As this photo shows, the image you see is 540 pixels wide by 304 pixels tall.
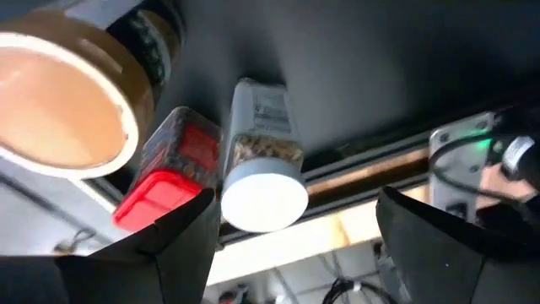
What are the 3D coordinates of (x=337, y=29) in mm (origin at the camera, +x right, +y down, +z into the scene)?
(51, -97, 209)

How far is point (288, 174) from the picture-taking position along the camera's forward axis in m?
0.151

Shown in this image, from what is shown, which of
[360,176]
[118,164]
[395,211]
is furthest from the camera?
[360,176]

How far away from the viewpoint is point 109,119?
0.393 ft

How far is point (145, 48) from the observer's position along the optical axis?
14.0 cm

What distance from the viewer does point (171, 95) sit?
8.85 inches

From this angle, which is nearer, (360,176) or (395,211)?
(395,211)

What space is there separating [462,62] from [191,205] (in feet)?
0.854

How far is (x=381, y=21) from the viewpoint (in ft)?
0.677

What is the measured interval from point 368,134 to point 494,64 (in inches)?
4.74

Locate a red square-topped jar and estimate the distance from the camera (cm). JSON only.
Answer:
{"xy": [169, 172], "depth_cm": 17.7}

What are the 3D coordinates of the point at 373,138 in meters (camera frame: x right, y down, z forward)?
(0.103, -0.018, 0.278)

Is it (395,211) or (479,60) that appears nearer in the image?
(395,211)

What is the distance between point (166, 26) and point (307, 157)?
0.569ft

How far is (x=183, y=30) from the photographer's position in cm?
19.5

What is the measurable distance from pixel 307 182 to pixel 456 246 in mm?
226

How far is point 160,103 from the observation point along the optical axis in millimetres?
228

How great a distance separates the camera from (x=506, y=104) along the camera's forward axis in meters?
0.230

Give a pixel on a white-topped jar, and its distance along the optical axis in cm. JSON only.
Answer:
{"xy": [263, 160], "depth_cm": 15.5}

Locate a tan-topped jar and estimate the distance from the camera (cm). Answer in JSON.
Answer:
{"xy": [62, 106], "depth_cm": 11.4}
